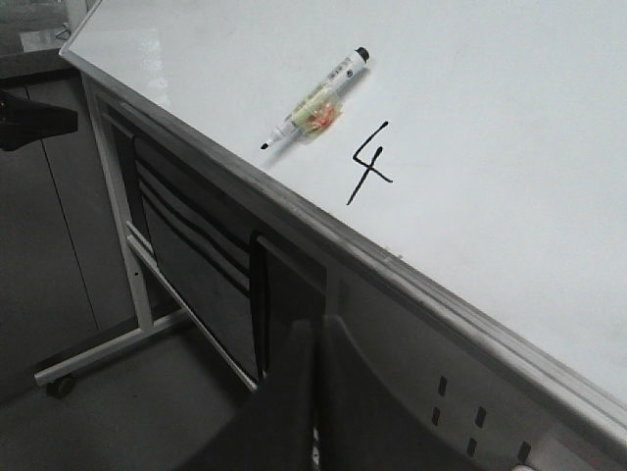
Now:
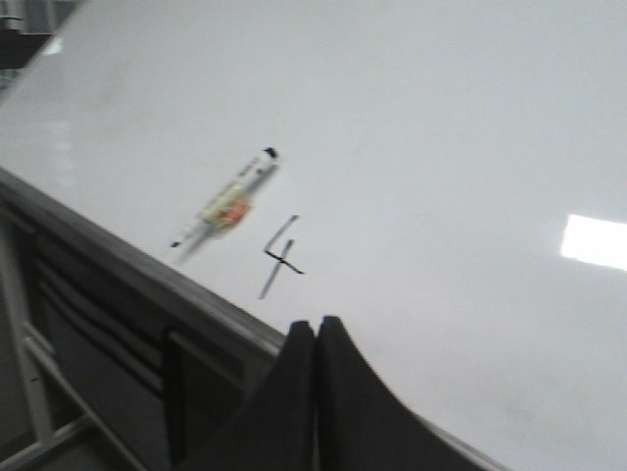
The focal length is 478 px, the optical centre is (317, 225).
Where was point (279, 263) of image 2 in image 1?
[367, 170]
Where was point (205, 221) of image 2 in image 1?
[293, 124]
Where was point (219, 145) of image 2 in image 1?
[310, 46]
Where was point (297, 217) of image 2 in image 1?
[388, 123]
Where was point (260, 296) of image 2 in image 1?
[347, 202]
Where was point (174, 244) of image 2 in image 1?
[263, 146]
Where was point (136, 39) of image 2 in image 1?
out of view
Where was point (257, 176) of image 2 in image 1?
[347, 78]
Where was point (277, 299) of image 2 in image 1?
[364, 206]
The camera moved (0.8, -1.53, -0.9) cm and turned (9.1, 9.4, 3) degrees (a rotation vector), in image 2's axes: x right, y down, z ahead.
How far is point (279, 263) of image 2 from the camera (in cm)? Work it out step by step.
In image 1: (367, 170)
Lens distortion: small
With the camera's turn undone = (367, 170) rotated by (-9.1, -9.4, -3) degrees = (287, 246)
Parallax in y = 246 - 263 = -17 px
Pixels from centre = 246 - 225 = 21 px
Depth = (focal length * move down - pixels from centre * move ahead) / parallax = (478 * (-1.53) - 21 * (-0.9)) / (-17) = (-731.34 - (-18.9)) / (-17) = -712.44 / (-17) = 41.9 cm
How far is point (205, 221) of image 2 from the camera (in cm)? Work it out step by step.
In image 1: (293, 124)
Lens distortion: small
With the camera's turn undone = (293, 124) rotated by (-9.1, -9.4, -3) degrees = (211, 204)
Parallax in y = 204 - 221 = -17 px
Pixels from centre = 204 - 225 = -21 px
Depth = (focal length * move down - pixels from centre * move ahead) / parallax = (478 * (-1.53) - (-21) * (-0.9)) / (-17) = (-731.34 - 18.9) / (-17) = -750.24 / (-17) = 44.1 cm
